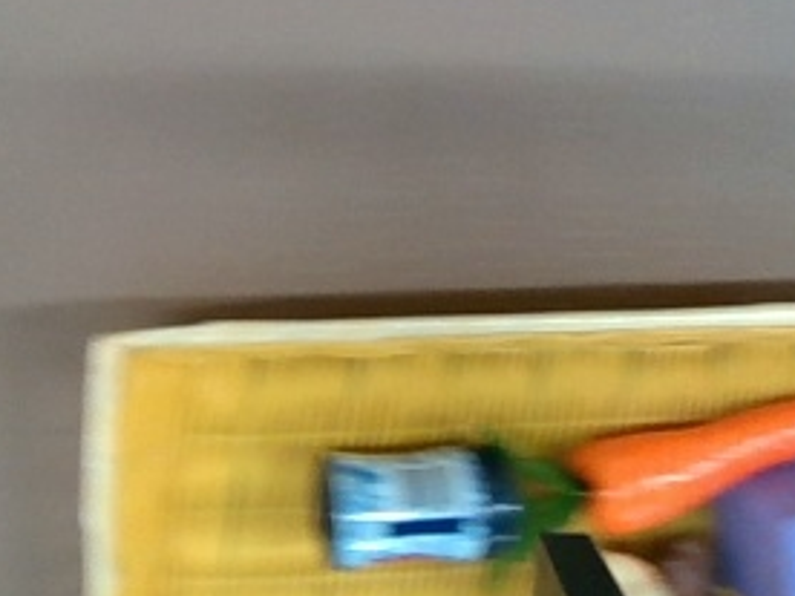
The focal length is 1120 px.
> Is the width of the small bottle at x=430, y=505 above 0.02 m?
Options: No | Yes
Yes
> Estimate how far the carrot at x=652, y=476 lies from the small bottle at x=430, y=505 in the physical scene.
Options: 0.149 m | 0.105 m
0.105 m
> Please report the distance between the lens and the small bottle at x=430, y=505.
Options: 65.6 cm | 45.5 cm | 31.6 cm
45.5 cm
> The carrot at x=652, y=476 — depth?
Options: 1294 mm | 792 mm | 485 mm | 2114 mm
485 mm
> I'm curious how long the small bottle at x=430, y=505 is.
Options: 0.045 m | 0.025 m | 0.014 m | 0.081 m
0.081 m
